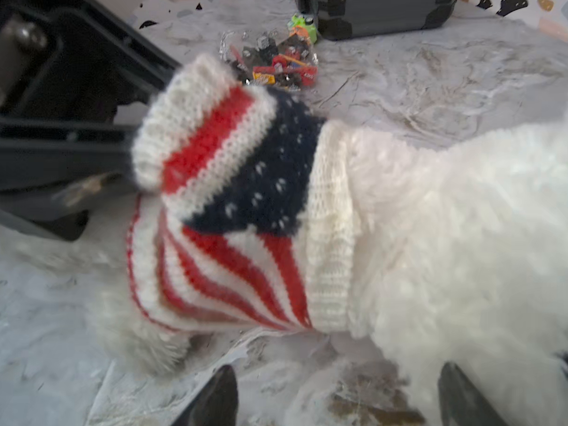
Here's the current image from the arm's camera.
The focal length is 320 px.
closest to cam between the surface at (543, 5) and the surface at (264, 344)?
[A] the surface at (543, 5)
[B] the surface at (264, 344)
B
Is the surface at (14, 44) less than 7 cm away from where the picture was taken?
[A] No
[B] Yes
A
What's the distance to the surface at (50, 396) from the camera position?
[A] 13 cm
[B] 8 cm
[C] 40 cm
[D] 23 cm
D
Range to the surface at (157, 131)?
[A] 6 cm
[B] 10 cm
B
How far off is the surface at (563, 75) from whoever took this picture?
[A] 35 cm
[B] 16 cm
A
